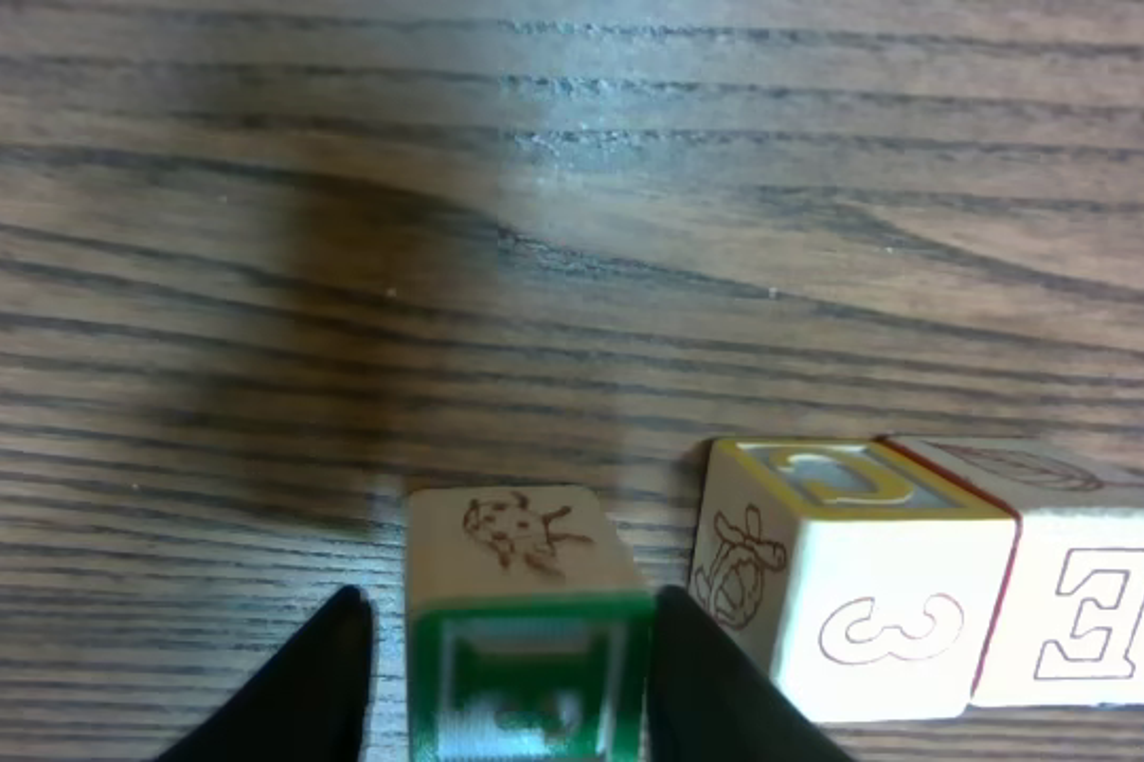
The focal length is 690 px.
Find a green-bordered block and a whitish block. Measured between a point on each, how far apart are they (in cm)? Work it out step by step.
Green-bordered block: at (528, 591), depth ~ 8.2 cm
Whitish block: at (848, 564), depth ~ 8.5 cm
Difference across the image ~ 4.0 cm
Depth difference = 8.5 - 8.2 = 0.3 cm
Total distance = sqrt(difference across the image**2 + depth difference**2) = sqrt(4.0**2 + 0.3**2) = 4.0 cm
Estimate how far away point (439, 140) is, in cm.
9.5
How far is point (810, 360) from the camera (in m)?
0.110
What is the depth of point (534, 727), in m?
0.083
